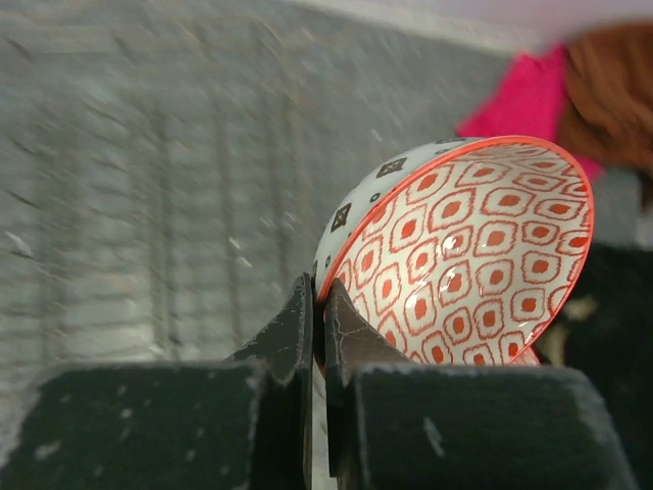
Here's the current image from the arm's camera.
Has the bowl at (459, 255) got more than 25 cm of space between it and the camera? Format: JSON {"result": false}
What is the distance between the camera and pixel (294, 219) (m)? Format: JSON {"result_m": 0.473}
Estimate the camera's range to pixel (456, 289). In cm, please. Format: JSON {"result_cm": 17.8}
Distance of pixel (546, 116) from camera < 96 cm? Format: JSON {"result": true}
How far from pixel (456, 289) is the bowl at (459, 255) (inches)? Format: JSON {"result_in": 0.6}
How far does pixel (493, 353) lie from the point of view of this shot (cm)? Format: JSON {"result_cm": 17.5}
